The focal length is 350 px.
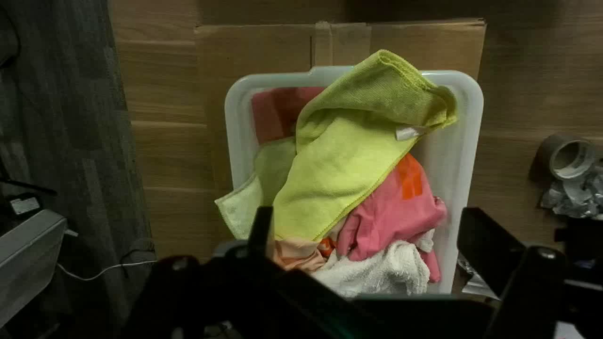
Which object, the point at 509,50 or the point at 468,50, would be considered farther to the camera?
the point at 509,50

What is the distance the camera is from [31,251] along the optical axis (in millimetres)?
1563

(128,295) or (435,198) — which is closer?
(435,198)

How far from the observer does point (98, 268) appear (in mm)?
1898

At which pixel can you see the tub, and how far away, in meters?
[464, 155], 0.363 meters

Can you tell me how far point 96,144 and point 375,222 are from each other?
159.4 cm

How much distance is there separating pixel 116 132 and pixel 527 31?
61.78 inches

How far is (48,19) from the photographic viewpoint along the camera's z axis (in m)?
1.402

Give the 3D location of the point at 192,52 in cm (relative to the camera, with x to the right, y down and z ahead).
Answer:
(-22.3, -24.2, 69.8)

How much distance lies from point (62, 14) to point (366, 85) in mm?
1559

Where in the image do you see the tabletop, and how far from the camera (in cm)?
[165, 155], 79.5 cm

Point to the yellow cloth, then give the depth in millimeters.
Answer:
(339, 165), 392 millimeters

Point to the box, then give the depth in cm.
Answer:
[254, 52], 45.4 cm

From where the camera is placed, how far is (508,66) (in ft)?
2.160

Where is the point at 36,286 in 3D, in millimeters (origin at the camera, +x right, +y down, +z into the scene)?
(-1388, 602, 1802)

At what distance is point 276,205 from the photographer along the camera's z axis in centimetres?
42.4

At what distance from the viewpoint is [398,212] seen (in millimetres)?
406

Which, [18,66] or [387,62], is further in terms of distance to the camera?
[18,66]

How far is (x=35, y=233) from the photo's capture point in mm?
1584

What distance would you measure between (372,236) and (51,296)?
232.1 centimetres

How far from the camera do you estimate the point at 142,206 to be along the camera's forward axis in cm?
170.9
